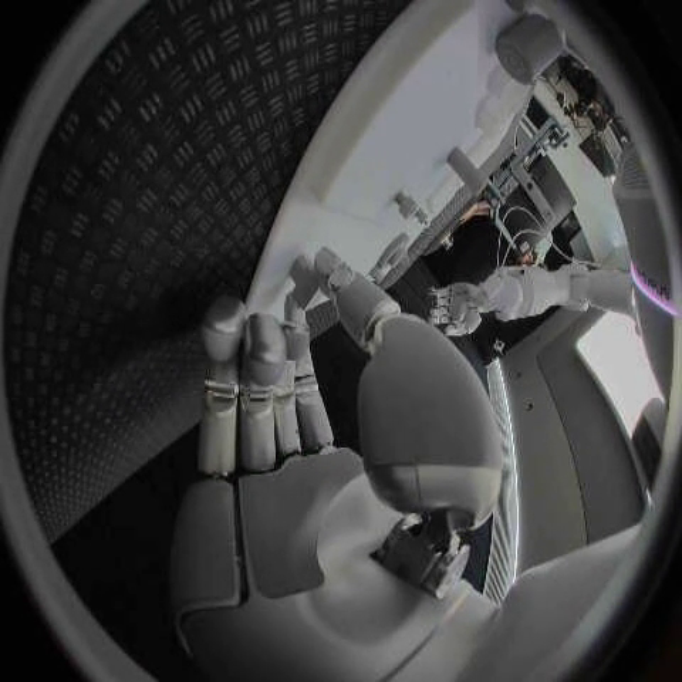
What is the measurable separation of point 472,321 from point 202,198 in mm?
510

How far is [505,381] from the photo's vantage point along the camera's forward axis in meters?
2.287

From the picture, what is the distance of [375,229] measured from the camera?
175 millimetres

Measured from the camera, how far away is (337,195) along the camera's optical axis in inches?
3.00

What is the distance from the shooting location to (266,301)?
13.0cm

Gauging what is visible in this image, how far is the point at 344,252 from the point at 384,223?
0.041m

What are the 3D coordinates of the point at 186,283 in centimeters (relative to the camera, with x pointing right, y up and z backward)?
(-6.9, 2.1, -7.2)

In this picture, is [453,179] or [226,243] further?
[453,179]

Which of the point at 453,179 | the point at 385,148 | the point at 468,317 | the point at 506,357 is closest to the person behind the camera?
the point at 385,148

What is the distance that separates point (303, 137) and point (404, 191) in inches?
3.33

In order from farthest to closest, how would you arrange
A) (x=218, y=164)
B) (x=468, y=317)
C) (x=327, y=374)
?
(x=327, y=374)
(x=468, y=317)
(x=218, y=164)

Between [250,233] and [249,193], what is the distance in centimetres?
1.9

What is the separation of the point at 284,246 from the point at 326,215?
0.029 metres

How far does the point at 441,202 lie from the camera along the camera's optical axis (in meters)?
0.256

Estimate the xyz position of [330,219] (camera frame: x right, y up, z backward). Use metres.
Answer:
(-0.003, 0.061, -0.111)

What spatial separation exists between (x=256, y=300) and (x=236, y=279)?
0.023 m

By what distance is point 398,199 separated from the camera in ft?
0.382

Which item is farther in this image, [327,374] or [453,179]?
[327,374]

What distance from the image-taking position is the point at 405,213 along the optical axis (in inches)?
4.55

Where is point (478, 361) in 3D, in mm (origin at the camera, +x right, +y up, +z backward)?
(2187, -256, -2451)

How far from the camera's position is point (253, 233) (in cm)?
8.4

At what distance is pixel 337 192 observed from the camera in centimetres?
7.5

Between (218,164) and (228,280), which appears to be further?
(228,280)
